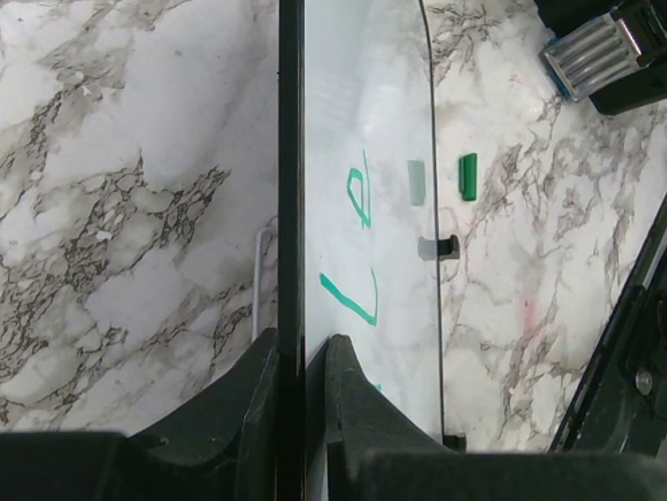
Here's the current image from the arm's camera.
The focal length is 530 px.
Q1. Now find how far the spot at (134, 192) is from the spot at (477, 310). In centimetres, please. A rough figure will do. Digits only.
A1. 29

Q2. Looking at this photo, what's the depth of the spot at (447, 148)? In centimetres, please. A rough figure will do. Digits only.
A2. 47

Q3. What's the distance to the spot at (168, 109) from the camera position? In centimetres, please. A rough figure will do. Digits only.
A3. 33

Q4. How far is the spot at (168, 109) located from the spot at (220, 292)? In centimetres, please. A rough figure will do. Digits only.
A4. 12

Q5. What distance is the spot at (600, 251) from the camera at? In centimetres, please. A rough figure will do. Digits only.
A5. 57

